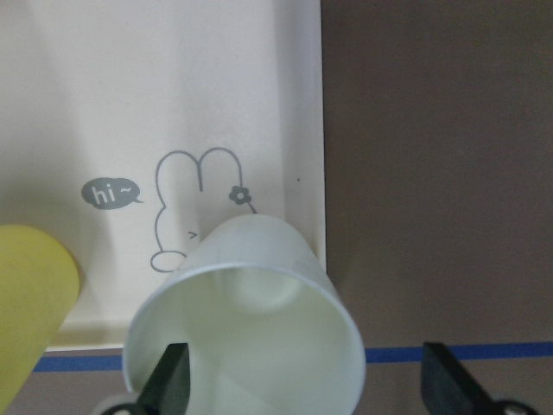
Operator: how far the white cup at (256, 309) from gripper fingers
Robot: About 2.5 in
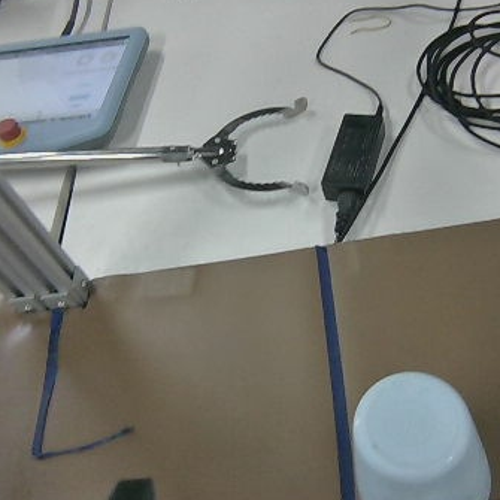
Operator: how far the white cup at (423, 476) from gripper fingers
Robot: About 6.8 in
